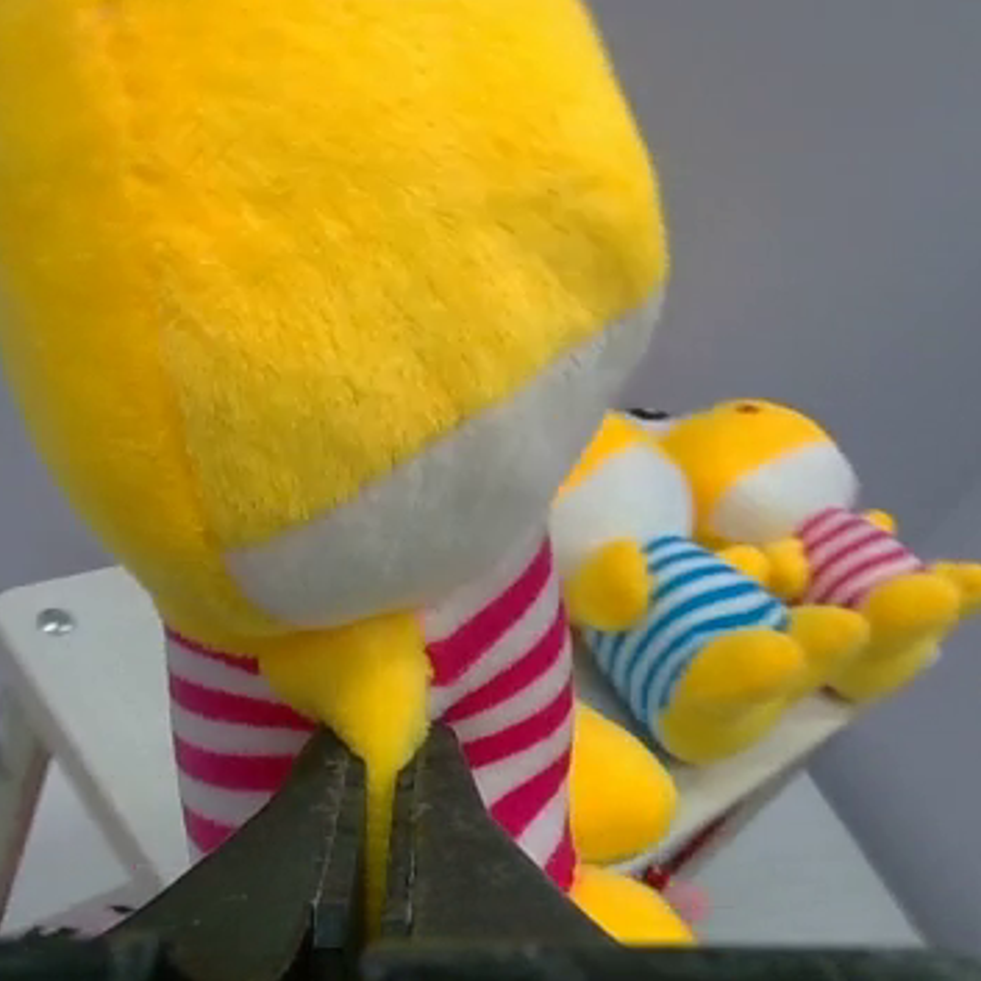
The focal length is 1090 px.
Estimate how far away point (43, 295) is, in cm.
10.4
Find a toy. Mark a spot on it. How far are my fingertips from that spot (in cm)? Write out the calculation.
Where the fingertips would meet: at (390, 732), depth ≈ 14.9 cm
Toy: at (773, 487), depth ≈ 54.4 cm
Forward = object depth - fingertip depth = 54.4 - 14.9 = 39.5 cm
Right of the fingertips ≈ 17.6 cm
Down from the fingertips ≈ -7.9 cm
Straight-line distance = √(forward² + right² + down²) = √(39.5² + 17.6² + (-7.9)²) = 44.0 cm
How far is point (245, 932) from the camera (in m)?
0.076
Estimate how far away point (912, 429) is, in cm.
89.6
